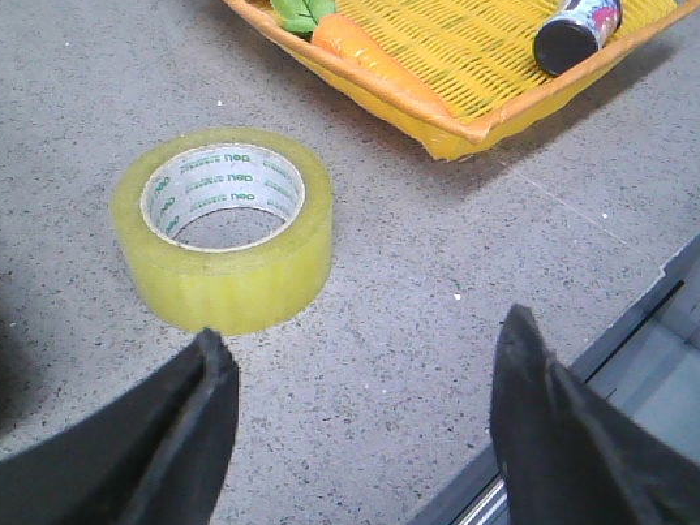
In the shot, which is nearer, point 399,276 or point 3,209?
point 399,276

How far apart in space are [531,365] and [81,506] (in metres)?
0.070

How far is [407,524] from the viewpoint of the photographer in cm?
27.2

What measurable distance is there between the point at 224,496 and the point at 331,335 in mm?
93

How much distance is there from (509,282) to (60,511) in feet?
1.033

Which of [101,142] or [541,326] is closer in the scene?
[541,326]

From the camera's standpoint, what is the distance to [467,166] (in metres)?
0.420

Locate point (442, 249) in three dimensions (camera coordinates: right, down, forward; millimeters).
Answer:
(54, -8, 372)

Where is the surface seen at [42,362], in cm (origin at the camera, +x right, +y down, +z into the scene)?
(-14.8, 4.8, 32.1)

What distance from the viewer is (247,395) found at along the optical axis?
1.019ft

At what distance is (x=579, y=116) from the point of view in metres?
0.459

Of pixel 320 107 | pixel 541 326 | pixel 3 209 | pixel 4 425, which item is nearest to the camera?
pixel 4 425

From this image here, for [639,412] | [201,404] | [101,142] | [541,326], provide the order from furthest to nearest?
1. [639,412]
2. [101,142]
3. [541,326]
4. [201,404]

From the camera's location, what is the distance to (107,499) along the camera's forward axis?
0.072 metres

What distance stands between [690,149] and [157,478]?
45.5 cm

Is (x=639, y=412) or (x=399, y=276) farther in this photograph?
(x=639, y=412)

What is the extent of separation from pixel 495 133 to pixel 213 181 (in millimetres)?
171

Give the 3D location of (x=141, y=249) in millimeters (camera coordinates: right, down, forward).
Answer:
(-98, -6, 307)

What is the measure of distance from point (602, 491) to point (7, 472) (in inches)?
2.74

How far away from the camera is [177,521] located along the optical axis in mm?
89

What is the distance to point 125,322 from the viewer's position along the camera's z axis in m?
0.338

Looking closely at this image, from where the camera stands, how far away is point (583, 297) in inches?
13.79

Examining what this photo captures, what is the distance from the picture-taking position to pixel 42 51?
499mm
